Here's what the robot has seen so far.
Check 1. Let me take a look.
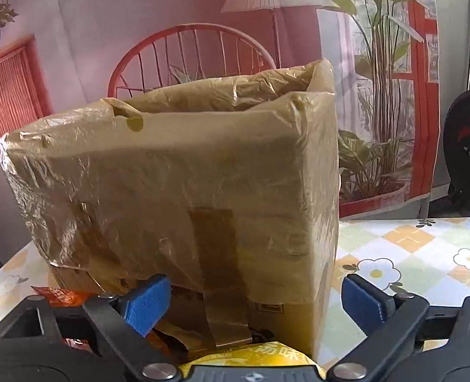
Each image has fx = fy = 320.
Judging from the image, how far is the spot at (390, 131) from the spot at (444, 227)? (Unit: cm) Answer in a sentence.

That's roughly 52.1 centimeters.

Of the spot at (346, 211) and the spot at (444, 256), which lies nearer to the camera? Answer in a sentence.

The spot at (444, 256) sits closer.

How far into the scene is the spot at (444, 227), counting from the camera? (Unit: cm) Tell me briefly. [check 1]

Somewhere near 37.5 centimeters.

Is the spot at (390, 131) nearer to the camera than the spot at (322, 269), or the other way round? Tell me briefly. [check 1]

The spot at (322, 269).

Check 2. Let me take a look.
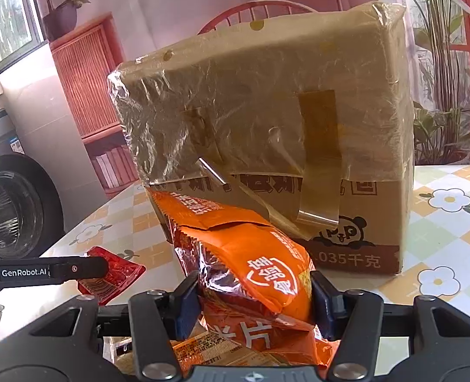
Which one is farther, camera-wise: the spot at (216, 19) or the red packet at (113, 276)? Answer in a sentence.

I think the spot at (216, 19).

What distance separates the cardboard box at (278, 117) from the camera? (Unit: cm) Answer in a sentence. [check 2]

It's 23.9 centimeters away.

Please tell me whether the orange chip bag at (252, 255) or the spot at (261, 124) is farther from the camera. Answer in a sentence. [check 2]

The more distant is the spot at (261, 124).

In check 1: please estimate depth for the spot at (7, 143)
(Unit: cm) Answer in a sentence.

I'd estimate 23.8 centimeters.

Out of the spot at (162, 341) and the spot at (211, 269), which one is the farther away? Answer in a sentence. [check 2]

The spot at (211, 269) is deeper.

